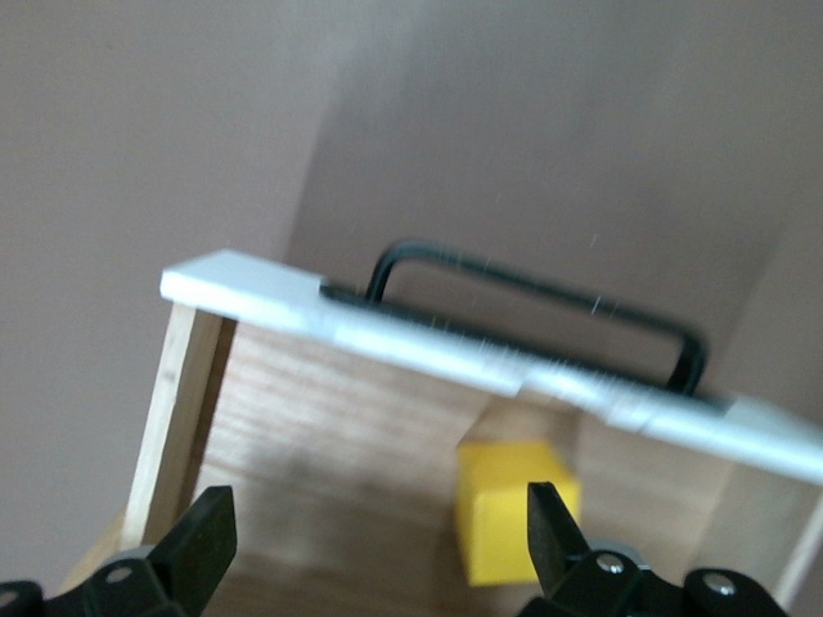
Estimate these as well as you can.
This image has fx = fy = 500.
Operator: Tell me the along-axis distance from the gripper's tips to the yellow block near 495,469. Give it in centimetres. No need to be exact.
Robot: Something like 7 centimetres.
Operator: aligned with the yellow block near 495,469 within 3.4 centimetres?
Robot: No
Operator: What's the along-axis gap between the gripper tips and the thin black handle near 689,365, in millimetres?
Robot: Still 68 millimetres.
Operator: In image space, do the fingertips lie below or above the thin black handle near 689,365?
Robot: In the camera image, the fingertips are below the thin black handle near 689,365.
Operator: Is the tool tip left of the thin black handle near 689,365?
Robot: Yes
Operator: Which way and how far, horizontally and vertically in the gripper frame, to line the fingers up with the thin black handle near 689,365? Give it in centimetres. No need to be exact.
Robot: You'd move 14 centimetres to the right and 3 centimetres up.
